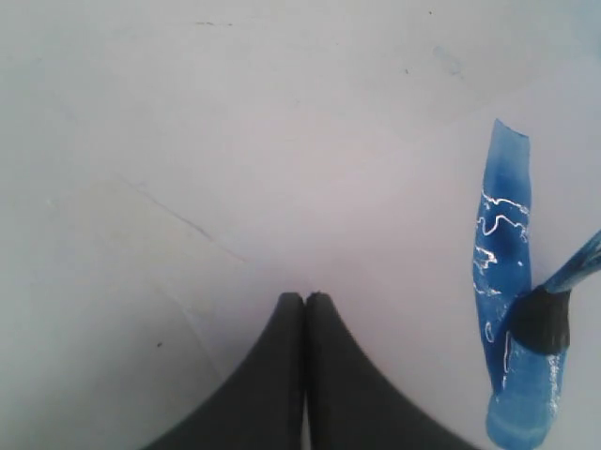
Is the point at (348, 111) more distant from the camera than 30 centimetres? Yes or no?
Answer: no
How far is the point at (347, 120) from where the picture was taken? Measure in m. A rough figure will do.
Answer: 0.18 metres from the camera.
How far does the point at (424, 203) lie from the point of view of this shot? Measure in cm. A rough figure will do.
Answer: Close to 17 centimetres.
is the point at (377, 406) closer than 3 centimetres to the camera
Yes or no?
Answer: no
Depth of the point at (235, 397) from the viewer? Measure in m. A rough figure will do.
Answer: 0.07 metres from the camera.
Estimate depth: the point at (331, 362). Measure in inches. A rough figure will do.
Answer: Looks like 3 inches.
